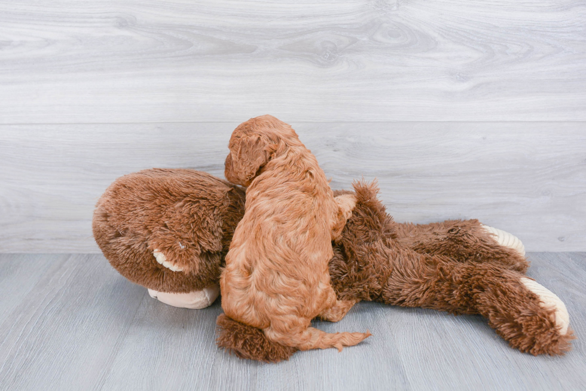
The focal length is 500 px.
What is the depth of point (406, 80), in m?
0.808
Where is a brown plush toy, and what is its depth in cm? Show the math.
Location: (362, 262)
Edge pixels: (93, 223), (563, 305)
Apparent size = √((563 - 93)² + (305 - 223)²) = 477 px
Real size ≈ 67.6 cm
Depth = focal length × real size / apparent size = 500 × 67.6 / 477 = 70.9 cm
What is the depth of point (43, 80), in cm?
82.4
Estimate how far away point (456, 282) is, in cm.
72.2
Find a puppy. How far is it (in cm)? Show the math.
Location: (283, 239)
Edge pixels: (266, 115), (299, 348)
Apparent size = √((299 - 266)² + (348 - 115)²) = 235 px
Real size ≈ 30.2 cm
Depth = focal length × real size / apparent size = 500 × 30.2 / 235 = 64.3 cm
